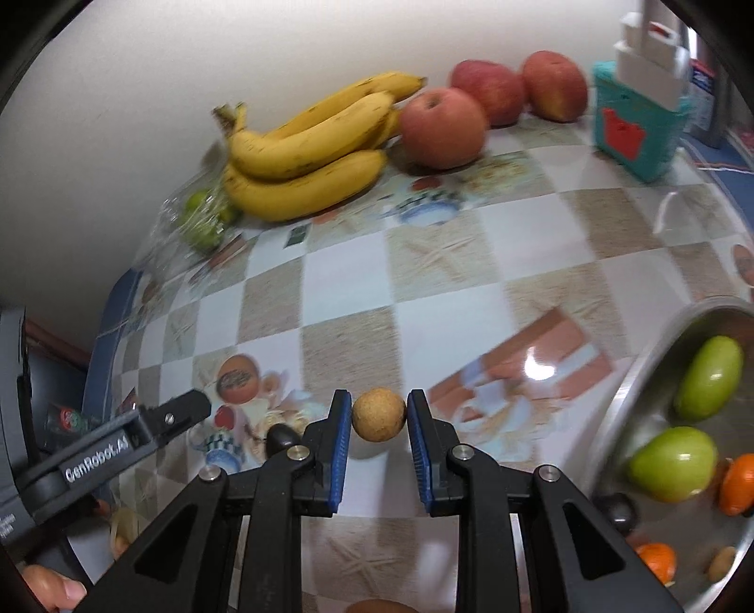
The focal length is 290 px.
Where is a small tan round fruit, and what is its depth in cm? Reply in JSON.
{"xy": [378, 418], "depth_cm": 11.9}
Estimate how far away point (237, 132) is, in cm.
21.9
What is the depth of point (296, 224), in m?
0.253
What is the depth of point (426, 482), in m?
0.070
